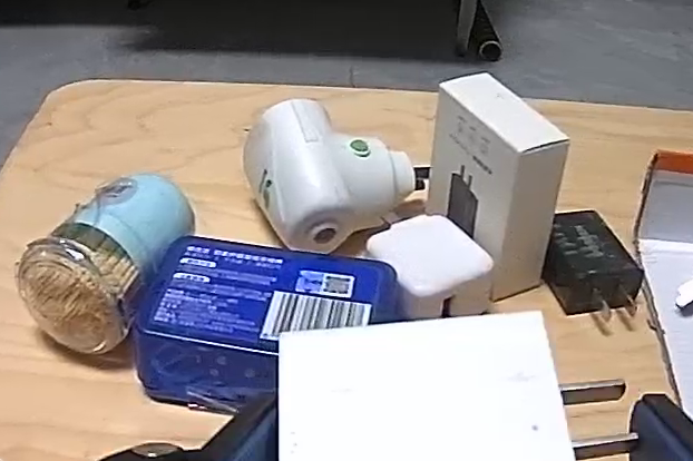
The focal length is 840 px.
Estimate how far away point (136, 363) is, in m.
0.282
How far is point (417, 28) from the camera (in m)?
1.419
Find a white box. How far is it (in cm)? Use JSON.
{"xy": [498, 169], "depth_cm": 30.7}
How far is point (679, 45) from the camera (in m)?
1.541
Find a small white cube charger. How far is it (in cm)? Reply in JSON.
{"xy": [431, 266], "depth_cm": 30.8}
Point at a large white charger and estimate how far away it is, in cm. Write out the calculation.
Location: (426, 433)
Endpoints: (278, 452), (567, 424)
Span in pixels = √((567 - 278)² + (452 - 424)²) = 290 px
True span ≈ 4.7 cm
Distance = focal length × true span / span in pixels = 840 × 4.7 / 290 = 13.6 cm
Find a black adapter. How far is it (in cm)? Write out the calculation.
Location: (593, 258)
Endpoints: (544, 265), (633, 257)
Span in pixels = √((633 - 544)² + (265 - 257)²) = 89 px
True span ≈ 3.7 cm
Distance = focal length × true span / span in pixels = 840 × 3.7 / 89 = 34.9 cm
